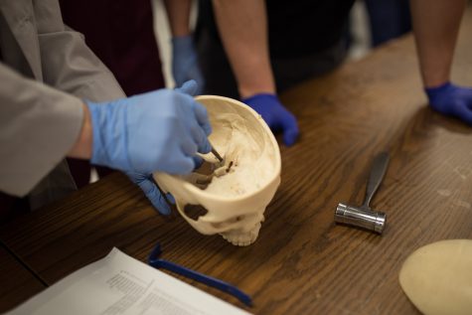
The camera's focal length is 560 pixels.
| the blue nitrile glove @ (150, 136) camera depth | 27 inches |
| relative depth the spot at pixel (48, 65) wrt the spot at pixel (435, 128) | -6 inches |
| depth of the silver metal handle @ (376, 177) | 34 inches |
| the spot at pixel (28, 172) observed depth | 26 inches |
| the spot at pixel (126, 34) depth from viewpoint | 45 inches |
